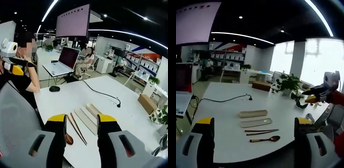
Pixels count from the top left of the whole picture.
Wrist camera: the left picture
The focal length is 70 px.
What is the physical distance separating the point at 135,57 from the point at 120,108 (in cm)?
562.5

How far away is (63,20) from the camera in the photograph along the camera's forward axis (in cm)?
62.4

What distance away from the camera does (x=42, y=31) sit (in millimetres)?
3716

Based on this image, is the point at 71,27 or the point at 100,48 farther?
the point at 100,48

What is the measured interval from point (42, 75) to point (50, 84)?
1.511 feet

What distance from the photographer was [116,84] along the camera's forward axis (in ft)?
3.48

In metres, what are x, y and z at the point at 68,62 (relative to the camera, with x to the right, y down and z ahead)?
(-0.188, -0.252, 0.842)

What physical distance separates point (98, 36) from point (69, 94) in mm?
6345

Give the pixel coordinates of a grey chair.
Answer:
(16, 119)

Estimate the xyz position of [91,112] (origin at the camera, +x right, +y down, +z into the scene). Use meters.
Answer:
(0.056, 0.209, 0.506)

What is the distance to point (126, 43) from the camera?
476.1cm

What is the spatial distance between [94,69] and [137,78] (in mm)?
3215

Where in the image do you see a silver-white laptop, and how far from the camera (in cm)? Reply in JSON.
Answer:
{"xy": [64, 61], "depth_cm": 88.4}

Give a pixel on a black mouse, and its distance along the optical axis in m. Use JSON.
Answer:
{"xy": [54, 89], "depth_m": 0.620}

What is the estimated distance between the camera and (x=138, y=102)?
2.418 ft

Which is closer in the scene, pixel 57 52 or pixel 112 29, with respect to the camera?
pixel 57 52

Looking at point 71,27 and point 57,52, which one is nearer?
point 71,27

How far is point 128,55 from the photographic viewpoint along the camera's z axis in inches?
189.19

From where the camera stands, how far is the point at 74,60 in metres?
0.78

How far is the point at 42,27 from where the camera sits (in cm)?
355.6
